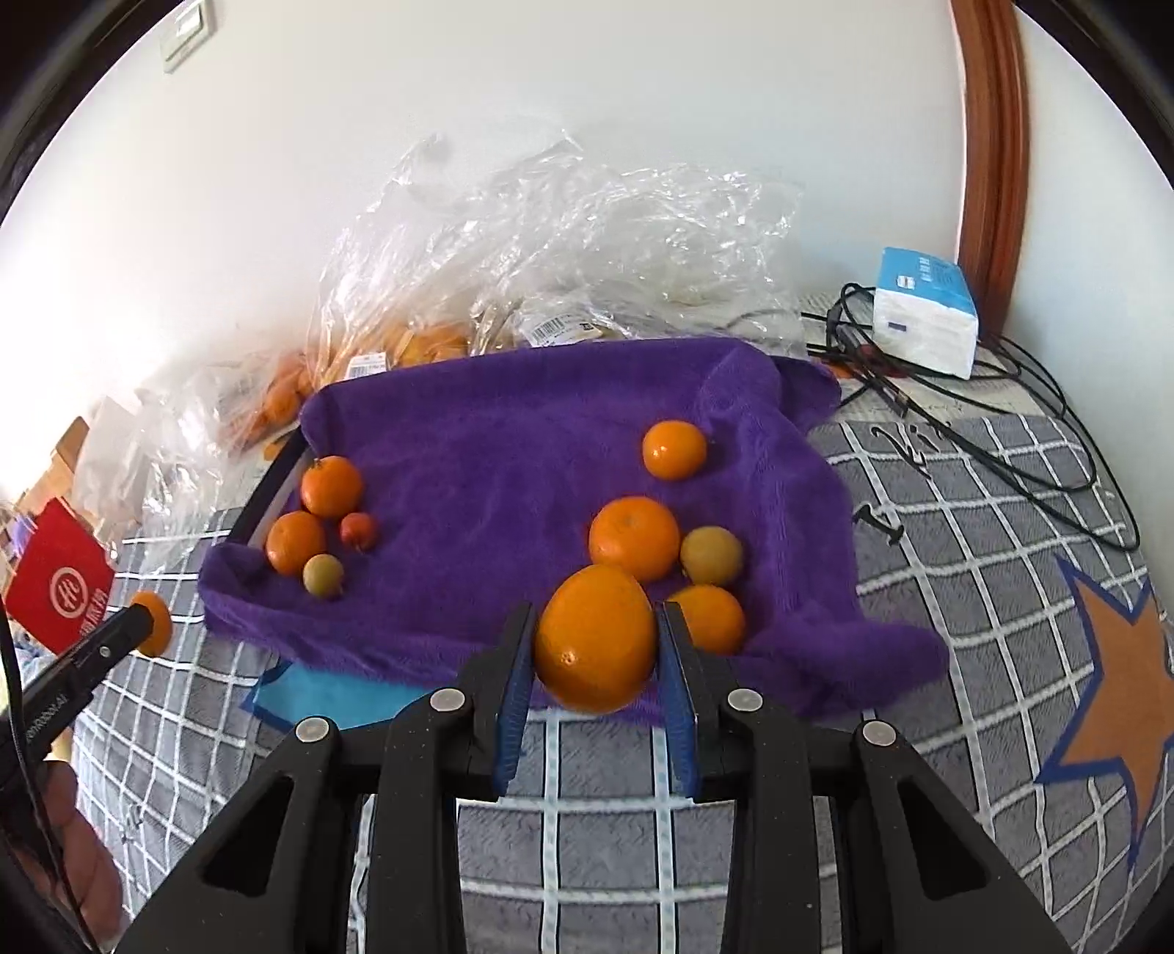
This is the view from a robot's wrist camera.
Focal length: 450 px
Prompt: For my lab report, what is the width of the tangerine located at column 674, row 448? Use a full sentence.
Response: To grasp the tangerine located at column 674, row 448, the gripper must open about 33 mm.

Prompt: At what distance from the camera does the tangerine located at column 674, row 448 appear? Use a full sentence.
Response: Along the camera's viewing axis, the tangerine located at column 674, row 448 is 220 mm out.

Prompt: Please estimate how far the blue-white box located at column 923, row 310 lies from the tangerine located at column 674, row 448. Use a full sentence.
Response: The segment joining the blue-white box located at column 923, row 310 and the tangerine located at column 674, row 448 has a length of 232 mm.

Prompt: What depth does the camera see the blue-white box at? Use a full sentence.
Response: The range from the camera to the blue-white box is 245 mm.

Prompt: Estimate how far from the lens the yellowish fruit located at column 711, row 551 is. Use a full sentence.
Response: Measured from the camera, the yellowish fruit located at column 711, row 551 is 179 mm away.

